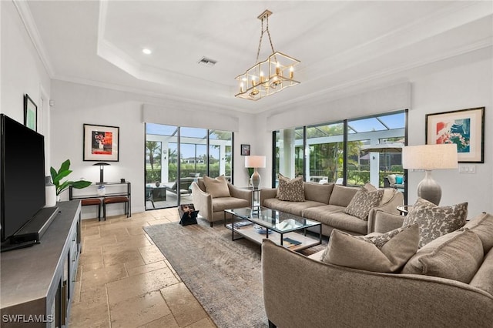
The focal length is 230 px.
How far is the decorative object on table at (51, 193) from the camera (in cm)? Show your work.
Opposite edges: (50, 175), (51, 206)
Physical size: about 33.6 cm
Size in pixels = sqrt((51 - 50)^2 + (206 - 175)^2) = 31 px
Distance from the camera = focal length * physical size / size in pixels = 230 * 33.6 / 31 = 249.3 cm
